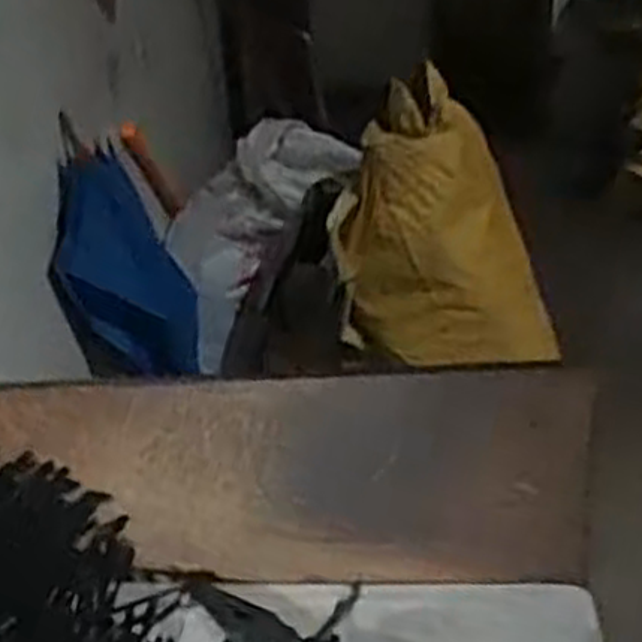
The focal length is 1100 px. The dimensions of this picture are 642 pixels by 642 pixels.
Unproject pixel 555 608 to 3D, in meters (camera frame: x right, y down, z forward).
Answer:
(0.109, 0.135, 0.525)

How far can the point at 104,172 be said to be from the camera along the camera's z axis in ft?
5.46

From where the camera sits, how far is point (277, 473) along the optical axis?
1.750 ft

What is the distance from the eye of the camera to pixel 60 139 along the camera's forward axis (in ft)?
5.35

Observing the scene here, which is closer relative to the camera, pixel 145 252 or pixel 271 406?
pixel 271 406

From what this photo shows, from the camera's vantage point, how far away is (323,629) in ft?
1.67

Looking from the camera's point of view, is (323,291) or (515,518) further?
(323,291)

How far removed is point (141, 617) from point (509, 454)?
187 mm

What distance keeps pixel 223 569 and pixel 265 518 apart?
1.46 inches

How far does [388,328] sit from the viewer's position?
6.911 feet

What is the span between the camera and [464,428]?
20.38 inches

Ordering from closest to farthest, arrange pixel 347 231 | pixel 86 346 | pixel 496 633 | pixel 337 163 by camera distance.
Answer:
pixel 496 633 → pixel 86 346 → pixel 347 231 → pixel 337 163

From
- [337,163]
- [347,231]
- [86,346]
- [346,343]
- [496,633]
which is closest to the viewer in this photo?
[496,633]

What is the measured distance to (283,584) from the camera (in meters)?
0.55

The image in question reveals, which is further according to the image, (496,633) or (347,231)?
(347,231)

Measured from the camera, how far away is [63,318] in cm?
167.0

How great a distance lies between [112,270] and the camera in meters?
1.70

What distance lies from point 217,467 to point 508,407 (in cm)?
14.0

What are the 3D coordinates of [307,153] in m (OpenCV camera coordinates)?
(-0.032, -0.363, 2.444)

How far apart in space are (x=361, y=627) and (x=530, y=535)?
0.09 metres

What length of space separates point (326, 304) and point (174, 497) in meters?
1.57

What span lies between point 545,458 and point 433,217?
1.44 meters

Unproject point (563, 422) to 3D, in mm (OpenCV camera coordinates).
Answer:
(109, 47, 517)
